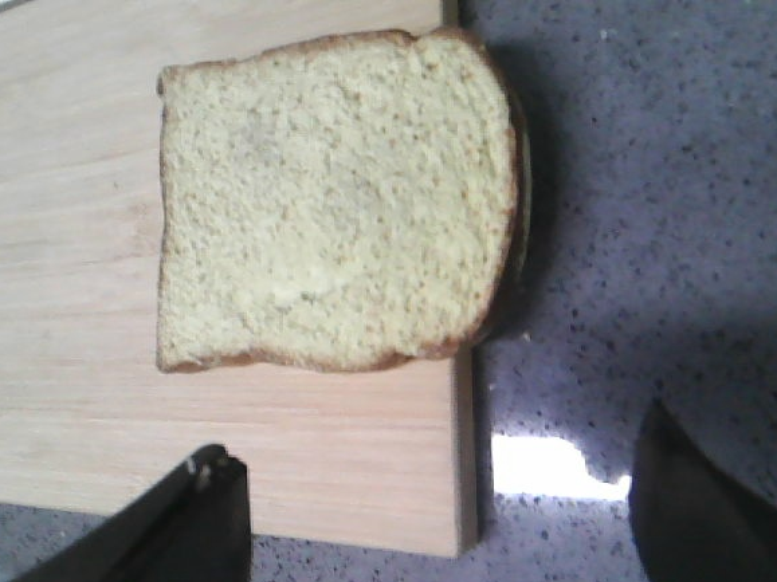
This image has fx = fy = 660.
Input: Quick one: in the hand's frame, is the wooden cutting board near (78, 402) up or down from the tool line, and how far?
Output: 2.9 inches down
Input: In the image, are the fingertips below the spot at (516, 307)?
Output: yes
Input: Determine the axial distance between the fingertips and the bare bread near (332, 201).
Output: 4.8 inches
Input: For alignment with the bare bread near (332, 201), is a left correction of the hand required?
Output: yes
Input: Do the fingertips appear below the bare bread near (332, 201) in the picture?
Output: yes
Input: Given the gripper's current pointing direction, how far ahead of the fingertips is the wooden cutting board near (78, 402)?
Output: 6.4 inches
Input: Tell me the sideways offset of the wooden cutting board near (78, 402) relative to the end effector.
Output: 6.1 inches left
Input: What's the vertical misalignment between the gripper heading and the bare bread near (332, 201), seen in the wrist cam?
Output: 1.0 inches up
